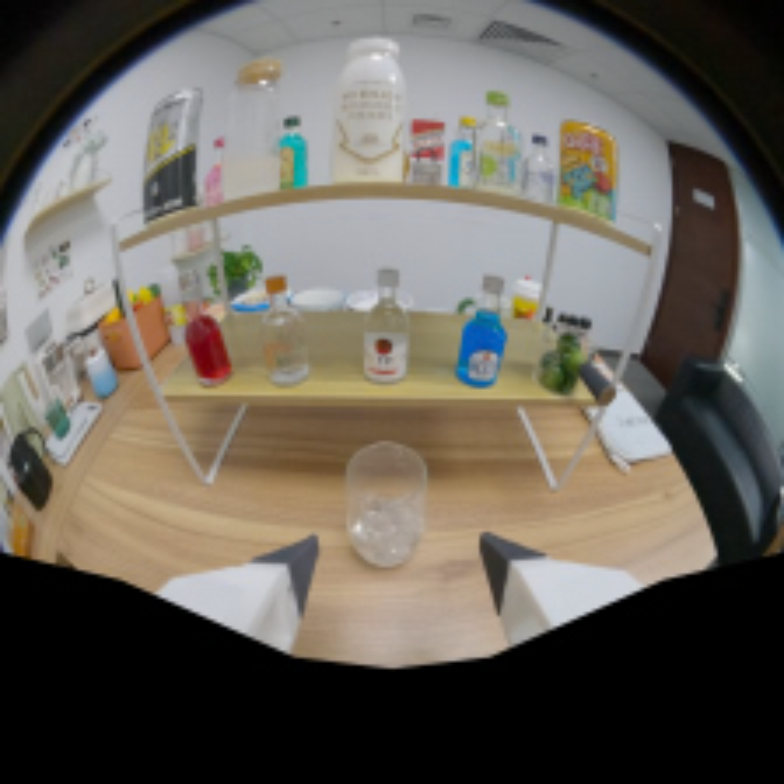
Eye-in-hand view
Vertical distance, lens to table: 31.6 cm
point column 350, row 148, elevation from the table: 35.7 cm
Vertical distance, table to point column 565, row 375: 18.4 cm
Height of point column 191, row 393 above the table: 15.8 cm
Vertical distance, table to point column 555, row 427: 0.0 cm
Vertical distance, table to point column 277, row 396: 15.7 cm
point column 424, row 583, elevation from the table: 0.0 cm
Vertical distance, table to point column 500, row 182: 33.9 cm
